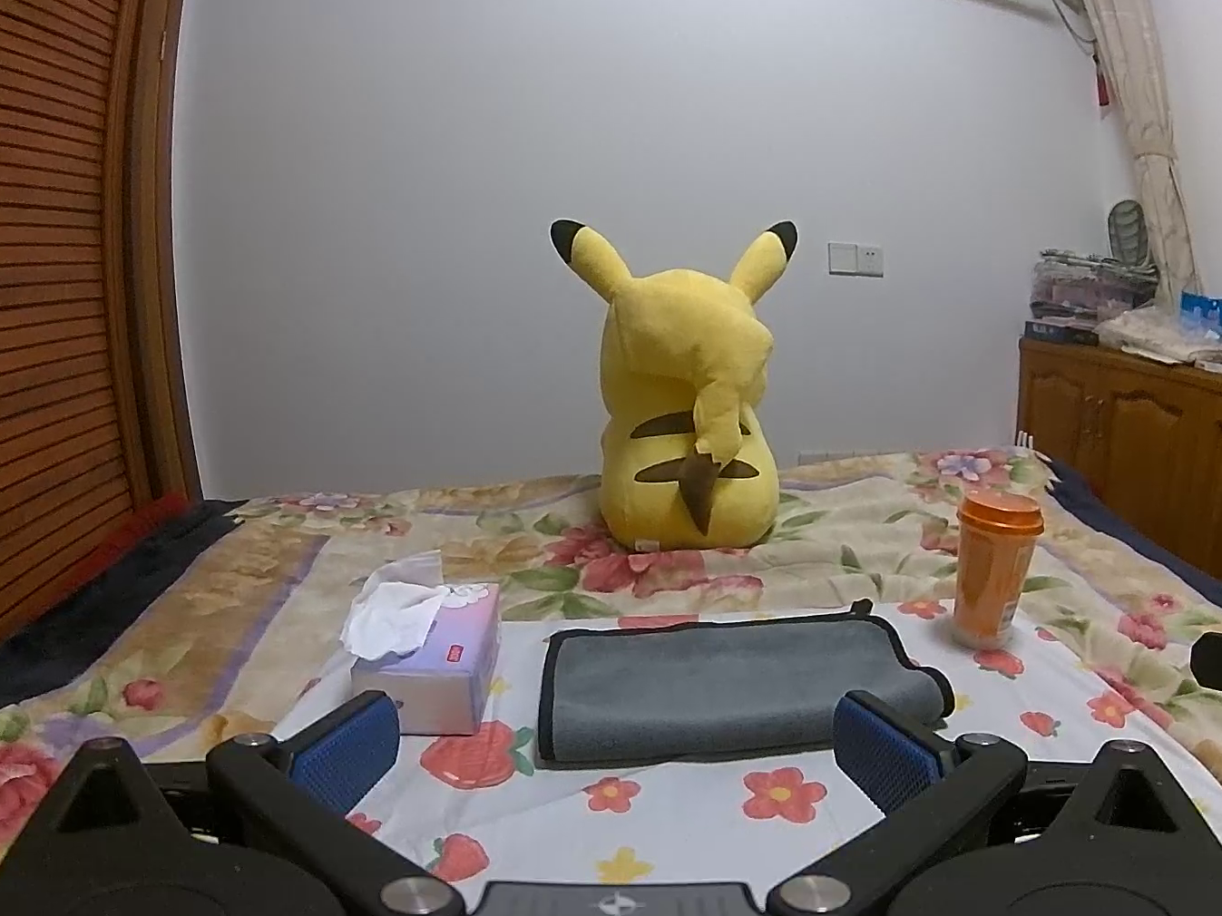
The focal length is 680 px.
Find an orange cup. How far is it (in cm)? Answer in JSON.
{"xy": [1000, 524], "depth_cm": 50.1}
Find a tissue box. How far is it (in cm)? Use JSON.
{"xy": [435, 684], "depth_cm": 44.5}
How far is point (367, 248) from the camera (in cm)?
158.9
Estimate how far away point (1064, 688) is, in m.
0.468
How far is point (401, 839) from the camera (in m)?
0.354
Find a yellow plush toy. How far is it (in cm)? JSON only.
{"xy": [687, 345], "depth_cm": 75.2}
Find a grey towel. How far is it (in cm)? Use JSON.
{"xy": [702, 688], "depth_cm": 49.5}
